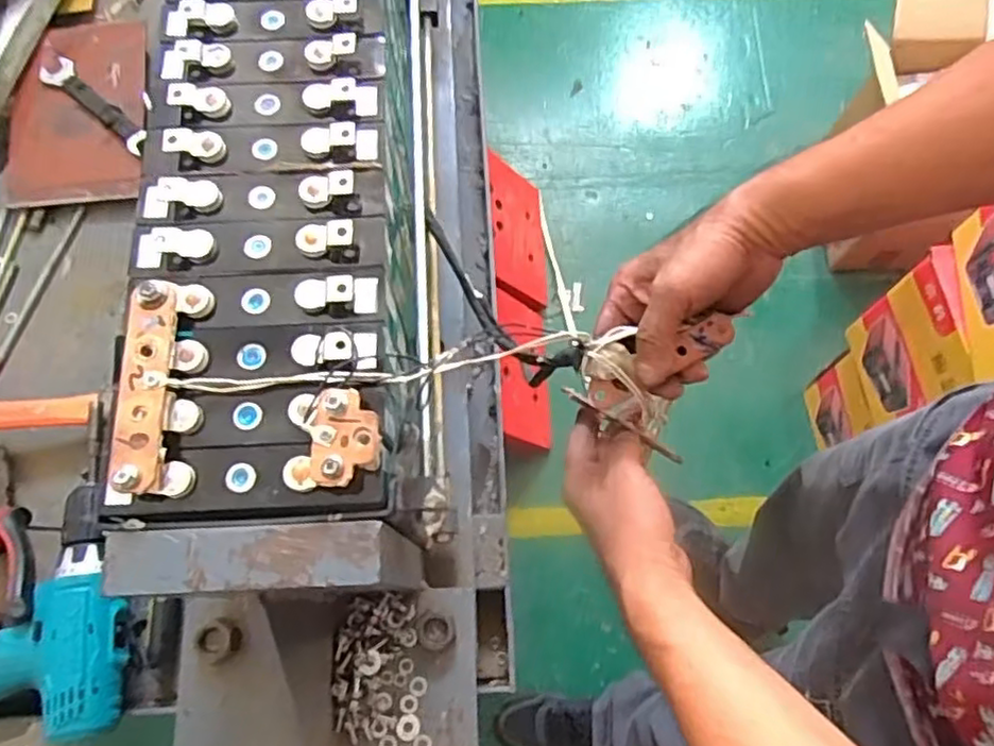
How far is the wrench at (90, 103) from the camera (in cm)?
73.8
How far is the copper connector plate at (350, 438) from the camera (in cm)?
33.2
